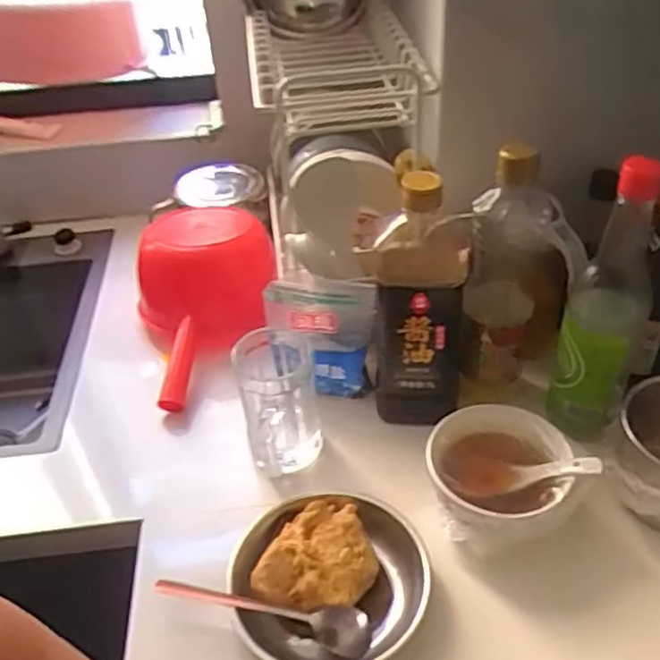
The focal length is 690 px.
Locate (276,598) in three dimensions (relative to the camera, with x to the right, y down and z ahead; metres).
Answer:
(-0.043, 0.215, 0.554)

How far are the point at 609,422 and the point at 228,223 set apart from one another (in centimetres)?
49.6

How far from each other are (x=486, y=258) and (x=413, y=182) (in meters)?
0.127

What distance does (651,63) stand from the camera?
1.086 meters

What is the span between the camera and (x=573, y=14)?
929mm

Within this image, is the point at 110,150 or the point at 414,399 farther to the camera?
the point at 110,150

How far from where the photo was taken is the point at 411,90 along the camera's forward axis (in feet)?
2.182

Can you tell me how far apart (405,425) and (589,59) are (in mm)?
682

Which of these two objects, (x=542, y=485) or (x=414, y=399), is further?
(x=414, y=399)

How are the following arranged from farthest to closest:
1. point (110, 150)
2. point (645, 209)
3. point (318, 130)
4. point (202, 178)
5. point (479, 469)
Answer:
1. point (110, 150)
2. point (202, 178)
3. point (318, 130)
4. point (479, 469)
5. point (645, 209)

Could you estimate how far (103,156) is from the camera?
115.2cm

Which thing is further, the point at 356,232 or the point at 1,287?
the point at 1,287

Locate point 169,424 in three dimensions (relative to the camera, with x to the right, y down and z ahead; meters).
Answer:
(-0.173, 0.101, 0.745)

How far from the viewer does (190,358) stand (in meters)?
0.820

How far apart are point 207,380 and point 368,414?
19.8 cm

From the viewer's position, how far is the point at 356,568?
0.566 metres

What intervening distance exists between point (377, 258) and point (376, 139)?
14.9 cm

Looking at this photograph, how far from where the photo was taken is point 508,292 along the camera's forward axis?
26.68 inches

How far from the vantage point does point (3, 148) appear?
41.38 inches

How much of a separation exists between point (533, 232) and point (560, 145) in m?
0.649

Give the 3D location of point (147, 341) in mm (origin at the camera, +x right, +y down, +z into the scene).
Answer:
(-226, 14, 856)

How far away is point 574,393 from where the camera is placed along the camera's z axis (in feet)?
2.197

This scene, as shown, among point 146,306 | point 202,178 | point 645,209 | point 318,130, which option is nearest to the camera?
point 645,209
